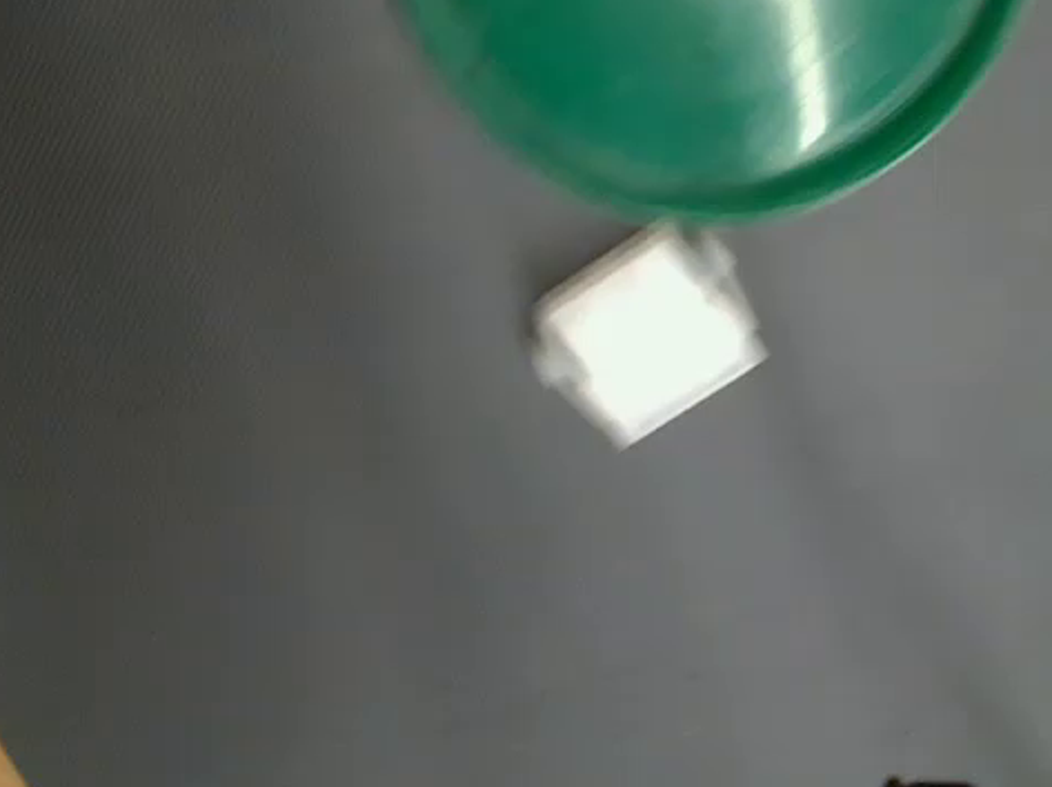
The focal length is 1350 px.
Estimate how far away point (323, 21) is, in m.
0.186
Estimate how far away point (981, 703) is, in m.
0.244
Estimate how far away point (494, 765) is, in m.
0.238
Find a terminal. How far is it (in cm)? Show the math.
Position in the image: (650, 334)
Edges: (559, 390), (735, 273)
Apparent span = sqrt((735 - 559)^2 + (390 - 273)^2) = 211 px
Real span ≈ 3.3 cm
Distance = focal length * real span / apparent span = 1350 * 3.3 / 211 = 21.1 cm
